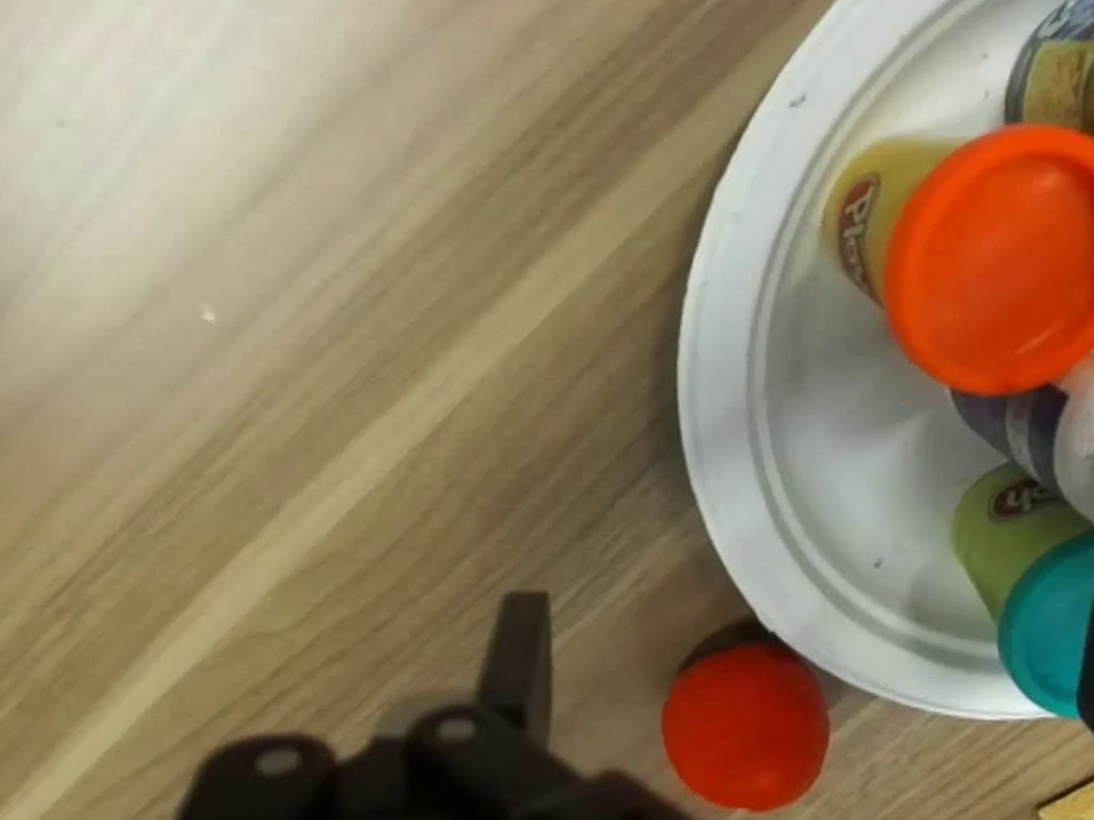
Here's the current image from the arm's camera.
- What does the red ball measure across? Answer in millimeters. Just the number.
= 45
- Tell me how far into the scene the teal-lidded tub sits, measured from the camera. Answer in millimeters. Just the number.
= 229
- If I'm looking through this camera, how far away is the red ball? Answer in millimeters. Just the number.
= 248
